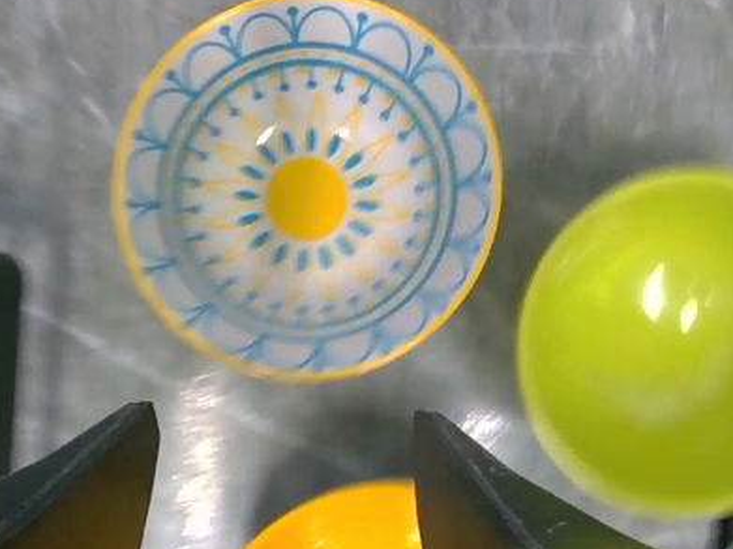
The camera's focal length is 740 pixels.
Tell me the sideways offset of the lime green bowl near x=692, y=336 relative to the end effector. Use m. Right: 0.144 meters.
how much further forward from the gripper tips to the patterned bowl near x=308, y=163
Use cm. About 14.5 centimeters.
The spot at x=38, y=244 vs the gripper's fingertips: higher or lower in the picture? Higher.
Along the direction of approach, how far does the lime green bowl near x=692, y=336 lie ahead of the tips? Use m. About 0.091 meters.
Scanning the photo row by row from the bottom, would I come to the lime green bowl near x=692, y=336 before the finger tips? No.
